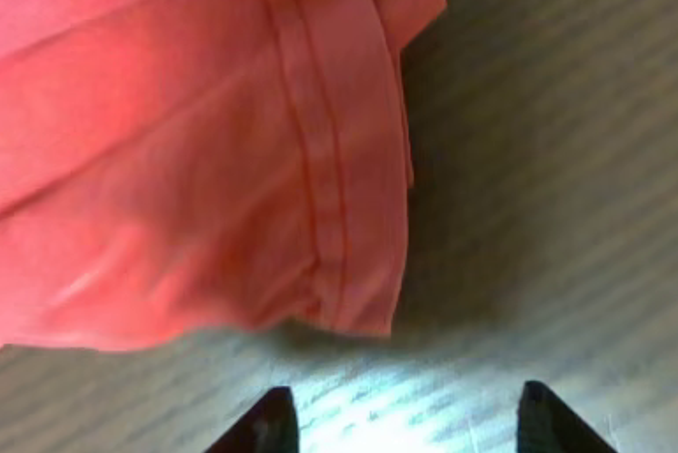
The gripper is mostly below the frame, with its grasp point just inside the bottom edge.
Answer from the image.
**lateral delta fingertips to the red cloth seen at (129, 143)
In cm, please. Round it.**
5 centimetres to the left

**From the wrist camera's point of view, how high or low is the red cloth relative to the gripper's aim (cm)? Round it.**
4 centimetres up

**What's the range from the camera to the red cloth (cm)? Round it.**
11 centimetres

